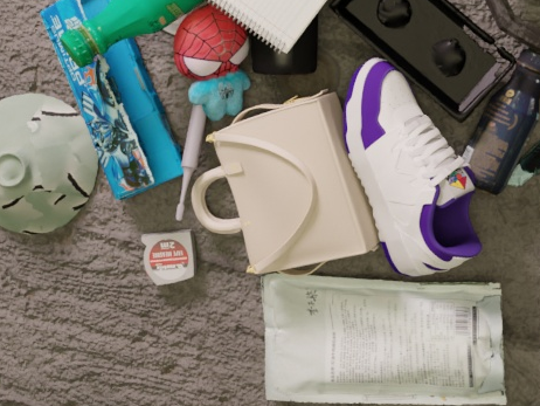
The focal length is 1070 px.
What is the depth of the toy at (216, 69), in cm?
120.6
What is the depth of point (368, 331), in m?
1.175
